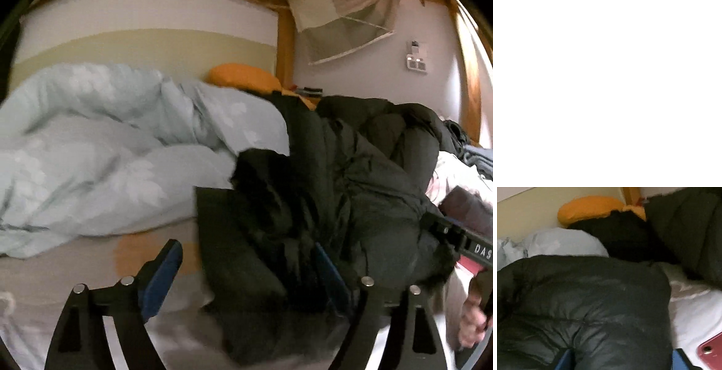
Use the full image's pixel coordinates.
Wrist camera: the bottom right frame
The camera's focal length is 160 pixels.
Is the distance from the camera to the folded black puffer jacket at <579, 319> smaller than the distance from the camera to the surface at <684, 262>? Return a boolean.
true
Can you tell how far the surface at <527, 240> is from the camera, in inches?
21.6 inches
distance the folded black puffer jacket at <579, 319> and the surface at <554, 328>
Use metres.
0.021 metres
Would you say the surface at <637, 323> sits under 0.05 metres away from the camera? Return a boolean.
false
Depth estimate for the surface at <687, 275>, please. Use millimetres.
437 millimetres
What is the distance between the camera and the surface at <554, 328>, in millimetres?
116 millimetres
